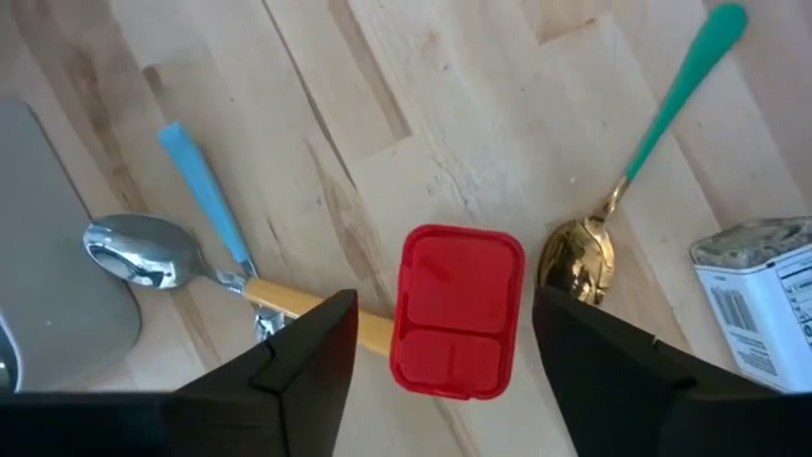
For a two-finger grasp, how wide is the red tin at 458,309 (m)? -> 0.047 m
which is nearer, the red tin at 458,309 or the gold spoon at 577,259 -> The red tin
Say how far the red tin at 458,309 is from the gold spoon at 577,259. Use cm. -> 8.9 cm
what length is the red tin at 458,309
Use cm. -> 6.6 cm
